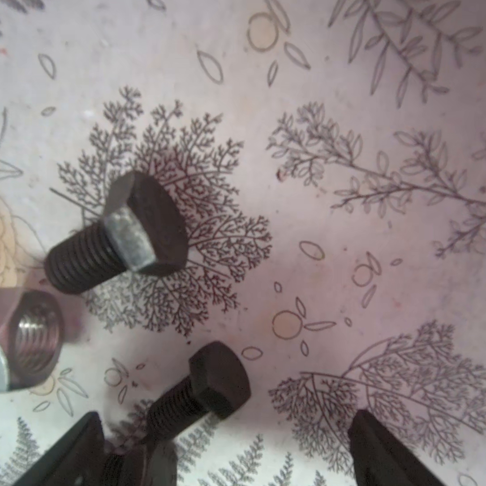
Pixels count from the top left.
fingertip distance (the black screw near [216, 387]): 1.0 inches.
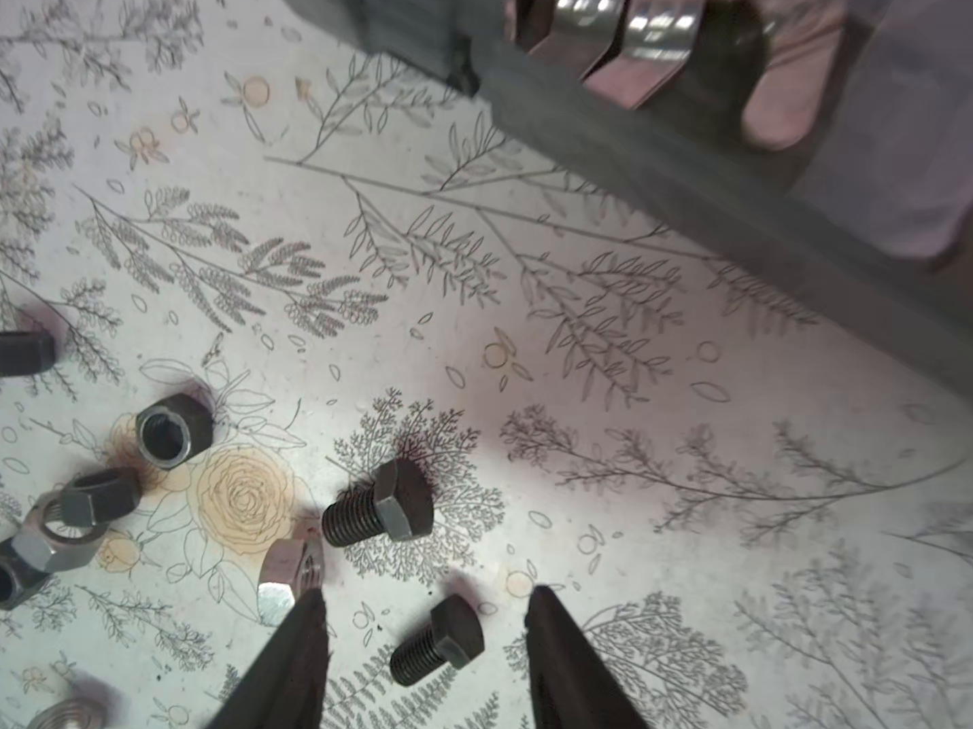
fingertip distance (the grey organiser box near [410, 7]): 4.5 inches.
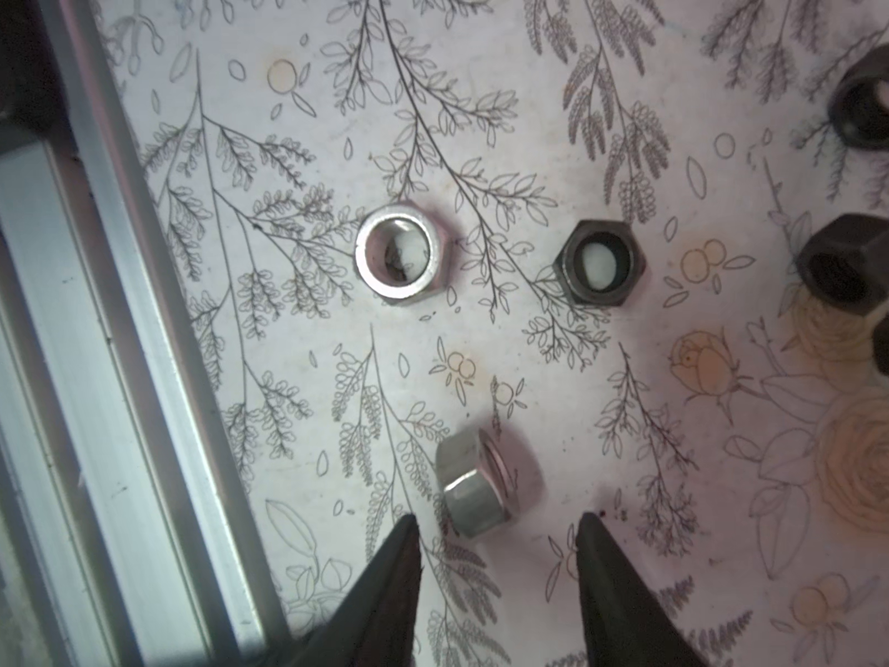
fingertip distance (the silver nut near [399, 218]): 3.2 inches.
